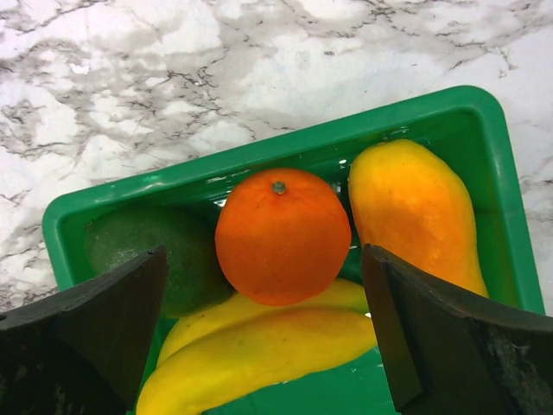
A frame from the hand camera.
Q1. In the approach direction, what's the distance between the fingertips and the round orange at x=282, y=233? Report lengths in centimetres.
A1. 1.3

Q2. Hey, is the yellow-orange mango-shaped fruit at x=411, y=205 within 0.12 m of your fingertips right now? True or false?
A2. True

